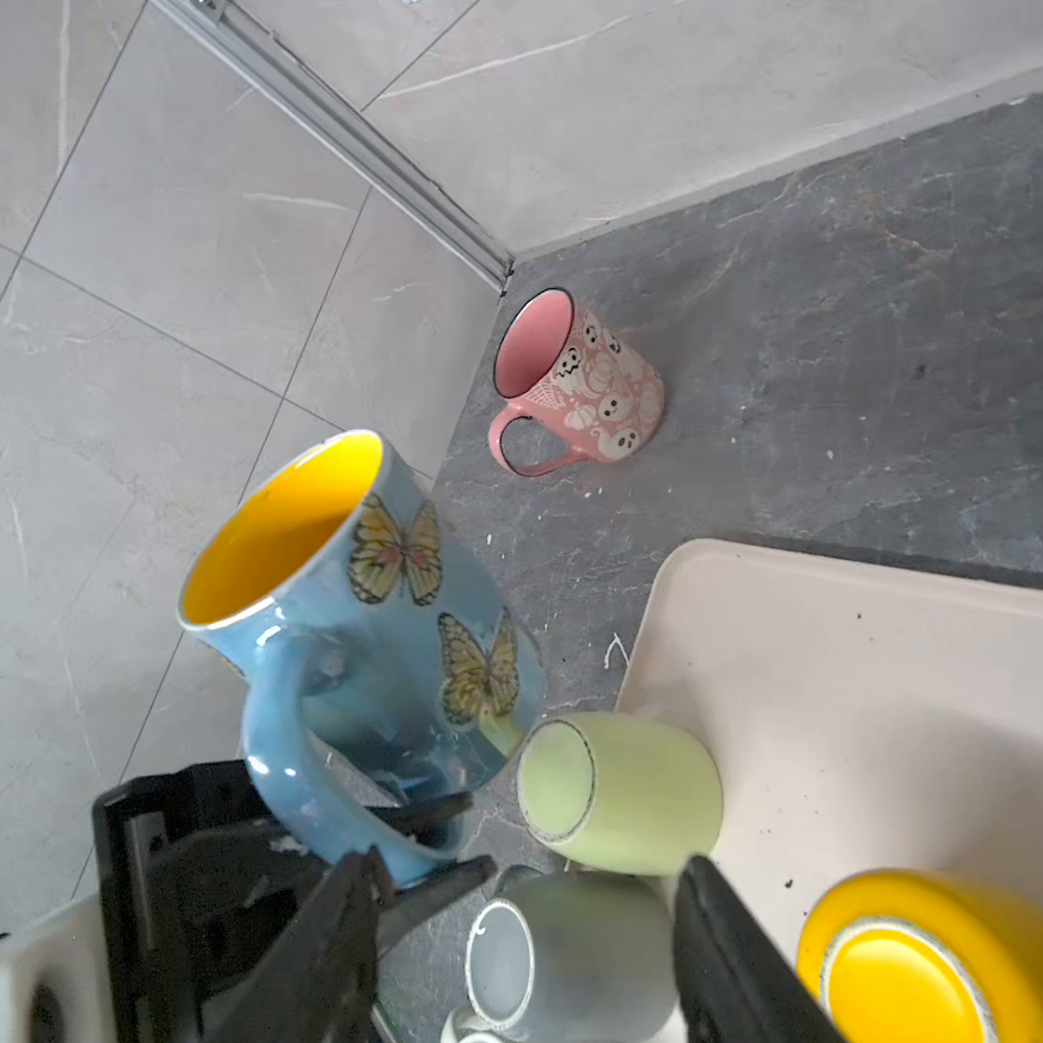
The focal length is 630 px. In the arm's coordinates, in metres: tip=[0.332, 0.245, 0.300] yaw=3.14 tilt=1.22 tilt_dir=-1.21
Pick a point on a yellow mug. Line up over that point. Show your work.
Yellow mug: pixel (958, 986)
Spot straight below the gripper: (910, 932)
Error right in the image ≈ 0.009 m
Error up in the image ≈ -0.014 m
Image right, in the arm's axes = (cos(yaw), sin(yaw)) = (cos(3.14), sin(3.14)) = (-1.000, 0.002)
Image up, in the arm's axes = (-sin(yaw), cos(yaw)) = (-0.002, -1.000)
Move = error right × image right + error up × image up = 0.009 × (-1.000, 0.002) + (-0.014) × (-0.002, -1.000) = (-0.009, 0.014) m
Goal = tip + move = (0.332, 0.245) + (-0.009, 0.014) = (0.323, 0.259) m
Length of the move = √((-0.009)² + 0.014²) = 0.017 m
Lined up to begin with (within 0.02 m)? 0.017 < 0.02, so yes
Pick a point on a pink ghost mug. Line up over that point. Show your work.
Pink ghost mug: pixel (573, 380)
Spot straight below the gripper: (910, 932)
Error right in the image ≈ -0.116 m
Error up in the image ≈ 0.322 m
Image right, in the arm's axes = (cos(yaw), sin(yaw)) = (cos(3.14), sin(3.14)) = (-1.000, 0.002)
Image up, in the arm's axes = (-sin(yaw), cos(yaw)) = (-0.002, -1.000)
Move = error right × image right + error up × image up = -0.116 × (-1.000, 0.002) + 0.322 × (-0.002, -1.000) = (0.115, -0.322) m
Goal = tip + move = (0.332, 0.245) + (0.115, -0.322) = (0.447, -0.077) m
Length of the move = √(0.115² + (-0.322)²) = 0.342 m
Lined up to begin with (within 0.02 m)? 0.342 ≥ 0.02, so no
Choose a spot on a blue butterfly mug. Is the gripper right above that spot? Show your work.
Blue butterfly mug: pixel (361, 621)
Spot straight below the gripper: (910, 932)
Error right in the image ≈ -0.074 m
Error up in the image ≈ 0.070 m
Image right, in the arm's axes = (cos(yaw), sin(yaw)) = (cos(3.14), sin(3.14)) = (-1.000, 0.002)
Image up, in the arm's axes = (-sin(yaw), cos(yaw)) = (-0.002, -1.000)
Move = error right × image right + error up × image up = -0.074 × (-1.000, 0.002) + 0.070 × (-0.002, -1.000) = (0.074, -0.070) m
Goal = tip + move = (0.332, 0.245) + (0.074, -0.070) = (0.406, 0.175) m
Length of the move = √(0.074² + (-0.070)²) = 0.102 m
Lined up (within 0.02 m)? 0.102 ≥ 0.02, so no
